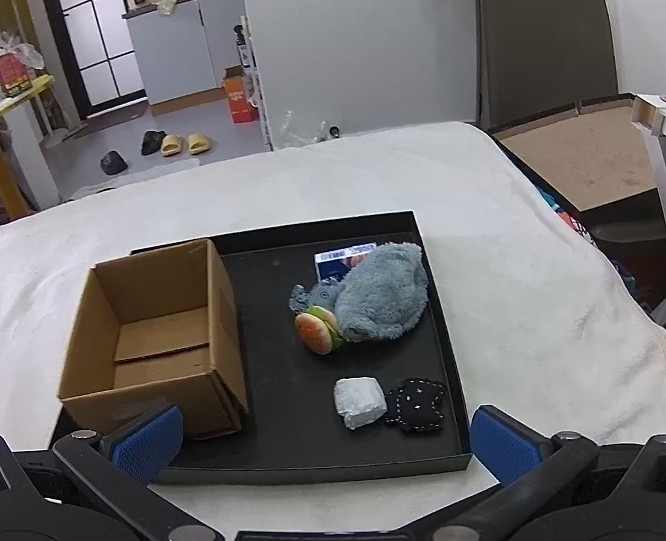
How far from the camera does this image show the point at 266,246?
0.558 metres

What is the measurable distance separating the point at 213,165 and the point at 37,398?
532 mm

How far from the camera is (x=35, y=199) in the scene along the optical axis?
5.058 feet

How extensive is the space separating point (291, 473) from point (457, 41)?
1641 mm

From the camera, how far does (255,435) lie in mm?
363

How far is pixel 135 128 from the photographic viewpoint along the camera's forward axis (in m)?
2.354

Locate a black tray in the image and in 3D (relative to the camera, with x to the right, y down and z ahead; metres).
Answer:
(265,462), at (-0.055, 0.157, 0.342)

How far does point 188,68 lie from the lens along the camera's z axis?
235.0 cm

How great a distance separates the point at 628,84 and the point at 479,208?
2.074ft

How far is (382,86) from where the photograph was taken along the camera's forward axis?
62.27 inches

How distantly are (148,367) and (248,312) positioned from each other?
0.124 metres

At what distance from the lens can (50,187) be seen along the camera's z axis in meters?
1.674

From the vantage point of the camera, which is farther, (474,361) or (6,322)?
(6,322)

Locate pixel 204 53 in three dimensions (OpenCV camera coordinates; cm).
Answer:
(-73.3, -126.2, 230.4)

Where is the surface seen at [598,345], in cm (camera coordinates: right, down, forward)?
(25.7, 6.9, 37.6)

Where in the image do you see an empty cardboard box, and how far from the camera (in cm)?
[157,336], 45.2 cm

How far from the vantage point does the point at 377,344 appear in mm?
429

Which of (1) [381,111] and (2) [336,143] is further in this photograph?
(1) [381,111]

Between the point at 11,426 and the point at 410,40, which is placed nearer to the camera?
the point at 11,426
